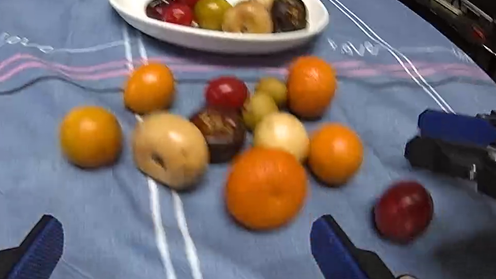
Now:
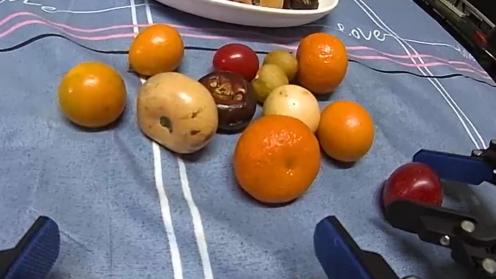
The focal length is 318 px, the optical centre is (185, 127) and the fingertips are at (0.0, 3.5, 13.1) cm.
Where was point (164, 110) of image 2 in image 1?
[157, 150]
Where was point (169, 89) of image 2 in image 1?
[161, 129]
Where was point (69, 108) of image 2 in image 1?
[69, 151]
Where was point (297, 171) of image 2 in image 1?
[284, 199]
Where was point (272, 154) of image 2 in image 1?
[260, 186]
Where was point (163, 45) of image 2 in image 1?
[155, 84]
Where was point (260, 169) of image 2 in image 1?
[250, 199]
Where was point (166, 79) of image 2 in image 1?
[158, 119]
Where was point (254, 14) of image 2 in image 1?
[243, 43]
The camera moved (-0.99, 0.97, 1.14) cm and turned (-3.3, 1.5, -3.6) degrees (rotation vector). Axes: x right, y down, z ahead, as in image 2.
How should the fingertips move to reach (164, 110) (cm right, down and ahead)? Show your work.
In image 1: (157, 150)
Lens distortion: small
Corrected for the turn = (157, 150) rotated by (3.3, -1.5, 3.6) degrees = (148, 130)
Shift in y = 130 - 110 = 20 px
Pixels from centre = 130 - 127 = 3 px
Depth = (focal length × move down - pixels from centre × move ahead) / shift = (318 × 0.97 - 3 × 1.14) / 20 = (308.46 - 3.42) / 20 = 305.04 / 20 = 15.3 cm
Right of the camera = (x - centre x) × depth / focal length = (164 - 185) × 15.3 / 318 = -1.0 cm
Down from the camera = (y - centre y) × depth / focal length = (110 - 127) × 15.3 / 318 = -0.8 cm
From the fingertips = (right, down, depth) - fingertips = (-1.0, -0.8, 15.3) - (0.0, 3.5, 13.1) = (-1.0, -4.3, 2.2) cm
Would closing now pinch that exact spot? no
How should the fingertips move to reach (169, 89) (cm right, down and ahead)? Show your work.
In image 1: (161, 129)
Lens distortion: small
Corrected for the turn = (161, 129) rotated by (3.3, -1.5, 3.6) degrees = (153, 109)
Shift in y = 109 - 89 = 20 px
Pixels from centre = 109 - 127 = -18 px
Depth = (focal length × move down - pixels from centre × move ahead) / shift = (318 × 0.97 - (-18) × 1.14) / 20 = (308.46 - (-20.52)) / 20 = 328.98 / 20 = 16.4 cm
Right of the camera = (x - centre x) × depth / focal length = (169 - 185) × 16.4 / 318 = -0.8 cm
Down from the camera = (y - centre y) × depth / focal length = (89 - 127) × 16.4 / 318 = -2.0 cm
From the fingertips = (right, down, depth) - fingertips = (-0.8, -2.0, 16.4) - (0.0, 3.5, 13.1) = (-0.8, -5.5, 3.3) cm
Would closing now pinch that exact spot? no
